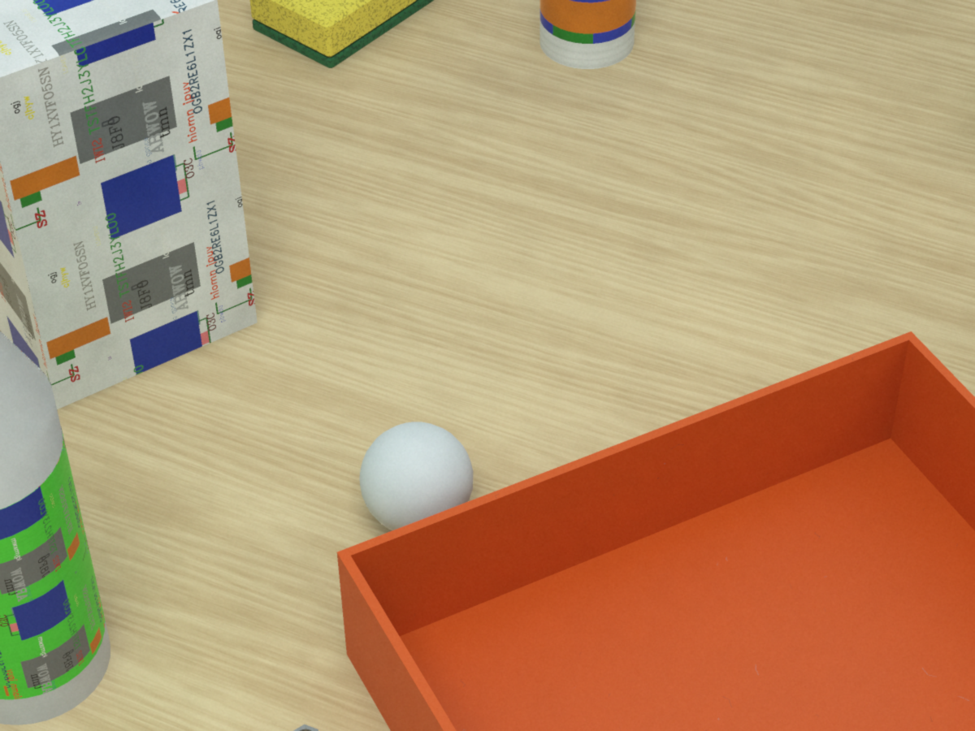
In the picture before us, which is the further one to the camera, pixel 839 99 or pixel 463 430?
pixel 839 99

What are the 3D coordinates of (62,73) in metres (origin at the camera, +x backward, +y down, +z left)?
(-0.724, -0.105, 0.153)

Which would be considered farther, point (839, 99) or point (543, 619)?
point (839, 99)

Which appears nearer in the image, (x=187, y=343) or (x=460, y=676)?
(x=460, y=676)

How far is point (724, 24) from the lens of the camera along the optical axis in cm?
101.3

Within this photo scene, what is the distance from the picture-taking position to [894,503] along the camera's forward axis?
776 millimetres

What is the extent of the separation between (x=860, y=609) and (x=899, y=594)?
0.02 m

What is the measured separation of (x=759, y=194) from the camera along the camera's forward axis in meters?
0.92

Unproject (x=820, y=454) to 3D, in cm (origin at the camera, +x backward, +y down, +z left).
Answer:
(-78.5, 3.5, -13.0)

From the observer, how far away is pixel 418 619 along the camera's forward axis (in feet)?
2.40

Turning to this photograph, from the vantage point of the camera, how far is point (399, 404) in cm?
82.2

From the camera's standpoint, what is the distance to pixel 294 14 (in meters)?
0.98

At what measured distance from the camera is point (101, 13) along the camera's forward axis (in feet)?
2.42

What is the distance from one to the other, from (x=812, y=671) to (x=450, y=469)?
150 mm

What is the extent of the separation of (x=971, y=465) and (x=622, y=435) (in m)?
0.14

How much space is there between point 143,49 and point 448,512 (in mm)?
205

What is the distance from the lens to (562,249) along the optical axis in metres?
0.89
